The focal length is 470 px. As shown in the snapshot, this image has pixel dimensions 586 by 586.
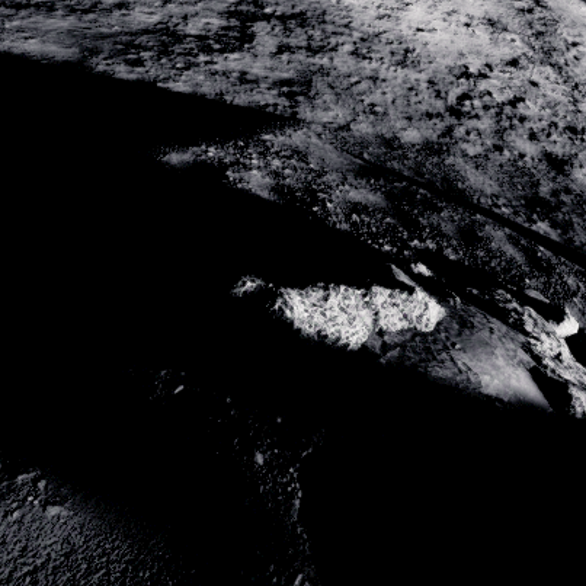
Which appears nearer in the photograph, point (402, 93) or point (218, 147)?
point (218, 147)

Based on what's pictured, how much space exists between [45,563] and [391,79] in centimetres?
1488

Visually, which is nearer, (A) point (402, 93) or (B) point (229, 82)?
(B) point (229, 82)

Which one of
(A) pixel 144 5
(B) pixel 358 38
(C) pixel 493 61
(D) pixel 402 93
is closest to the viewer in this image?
(A) pixel 144 5

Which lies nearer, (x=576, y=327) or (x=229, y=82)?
(x=576, y=327)

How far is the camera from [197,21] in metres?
11.5

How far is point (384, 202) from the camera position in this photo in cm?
674

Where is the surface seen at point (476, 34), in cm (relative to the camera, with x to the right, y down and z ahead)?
(874, -1258, 2359)

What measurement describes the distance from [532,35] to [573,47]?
4.62 meters

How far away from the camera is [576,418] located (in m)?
2.66

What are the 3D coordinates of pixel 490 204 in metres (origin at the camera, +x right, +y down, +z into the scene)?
(3.49, -1.60, 8.75)

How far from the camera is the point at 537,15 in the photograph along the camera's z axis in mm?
35048

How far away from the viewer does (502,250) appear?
694cm

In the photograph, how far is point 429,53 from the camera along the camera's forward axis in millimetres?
17892

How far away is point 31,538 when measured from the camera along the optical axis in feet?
4.22

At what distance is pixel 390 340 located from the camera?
244cm

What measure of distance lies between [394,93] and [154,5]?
6.60 m

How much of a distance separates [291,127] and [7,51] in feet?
15.4

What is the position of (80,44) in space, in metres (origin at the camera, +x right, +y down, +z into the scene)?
(-3.85, -4.48, 8.05)

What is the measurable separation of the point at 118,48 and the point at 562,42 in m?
32.8

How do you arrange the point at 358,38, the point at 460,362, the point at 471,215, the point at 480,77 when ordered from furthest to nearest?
the point at 480,77 → the point at 358,38 → the point at 471,215 → the point at 460,362

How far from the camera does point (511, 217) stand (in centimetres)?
857

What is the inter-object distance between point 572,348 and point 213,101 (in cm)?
679
